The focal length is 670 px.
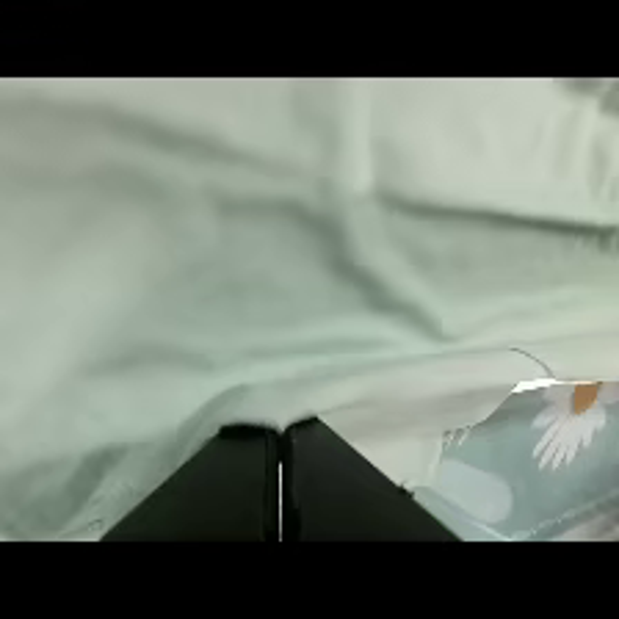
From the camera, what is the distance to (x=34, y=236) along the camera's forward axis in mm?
186

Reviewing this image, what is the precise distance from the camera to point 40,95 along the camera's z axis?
0.17m

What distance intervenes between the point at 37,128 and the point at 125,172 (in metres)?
0.03

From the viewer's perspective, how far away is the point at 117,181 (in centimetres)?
19.4

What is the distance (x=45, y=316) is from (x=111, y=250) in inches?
1.09

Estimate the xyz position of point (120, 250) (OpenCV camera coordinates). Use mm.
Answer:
(-51, -21, 203)

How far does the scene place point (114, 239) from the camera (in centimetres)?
20.1

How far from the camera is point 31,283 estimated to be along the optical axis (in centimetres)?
19.0

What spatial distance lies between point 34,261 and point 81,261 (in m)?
0.01

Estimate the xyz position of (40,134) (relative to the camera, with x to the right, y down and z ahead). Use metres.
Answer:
(-0.066, -0.050, 0.177)

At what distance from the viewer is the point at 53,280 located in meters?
0.19

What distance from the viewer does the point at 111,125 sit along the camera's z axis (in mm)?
187

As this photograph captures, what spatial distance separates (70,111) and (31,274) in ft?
0.15

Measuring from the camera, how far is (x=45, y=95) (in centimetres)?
17.5

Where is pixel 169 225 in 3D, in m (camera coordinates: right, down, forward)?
(-0.038, -0.030, 0.211)

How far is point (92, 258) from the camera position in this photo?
7.82 inches
